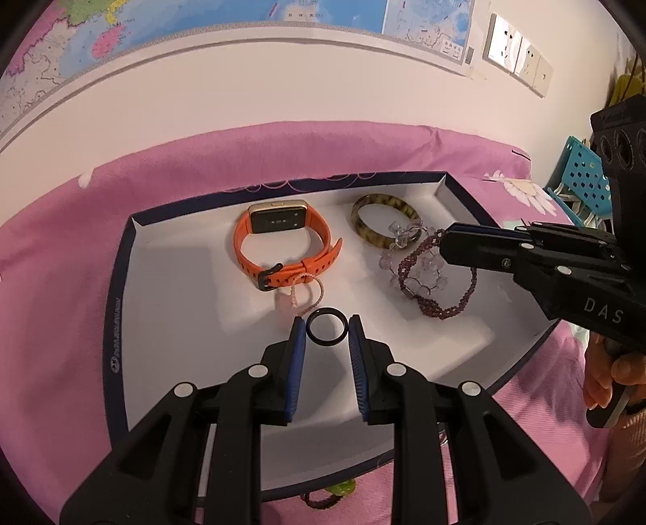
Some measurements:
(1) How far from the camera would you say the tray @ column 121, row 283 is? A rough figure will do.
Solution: 12 cm
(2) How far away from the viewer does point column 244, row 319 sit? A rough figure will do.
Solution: 14 cm
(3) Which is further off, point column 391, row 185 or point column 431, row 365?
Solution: Point column 391, row 185
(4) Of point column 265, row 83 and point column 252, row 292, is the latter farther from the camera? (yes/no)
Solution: No
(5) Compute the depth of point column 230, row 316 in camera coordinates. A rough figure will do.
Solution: 14 cm
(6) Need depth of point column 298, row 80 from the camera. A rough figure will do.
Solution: 21 cm
